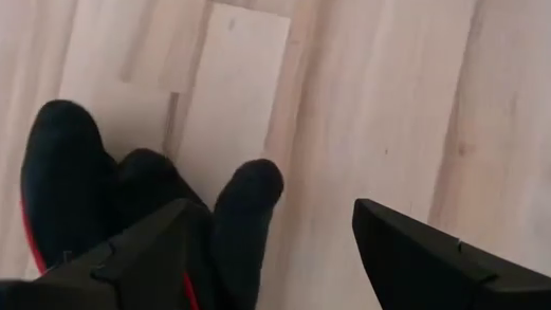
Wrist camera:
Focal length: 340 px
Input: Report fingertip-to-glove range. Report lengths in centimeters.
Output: About 7 centimetres
